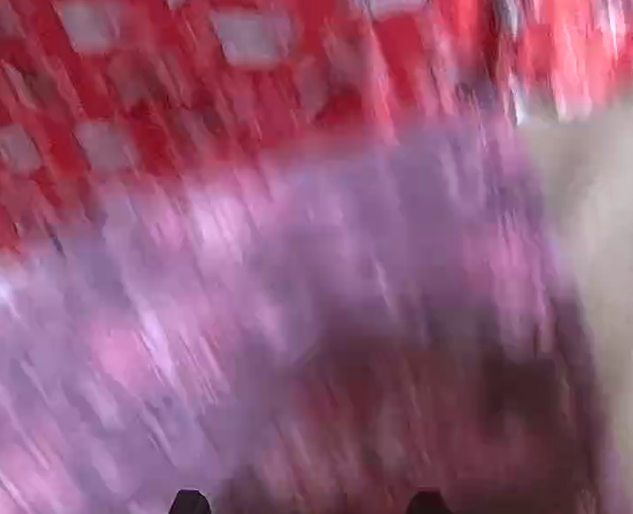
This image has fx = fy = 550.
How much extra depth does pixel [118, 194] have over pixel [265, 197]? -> Around 0.152 metres deeper.
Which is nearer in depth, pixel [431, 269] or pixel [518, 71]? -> I'd say pixel [431, 269].
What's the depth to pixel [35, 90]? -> Roughly 0.339 metres from the viewpoint.
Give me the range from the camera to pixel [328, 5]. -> 0.280 metres or so.
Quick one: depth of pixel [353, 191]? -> Its depth is about 0.229 metres.
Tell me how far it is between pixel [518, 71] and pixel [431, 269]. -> The distance is about 0.169 metres.
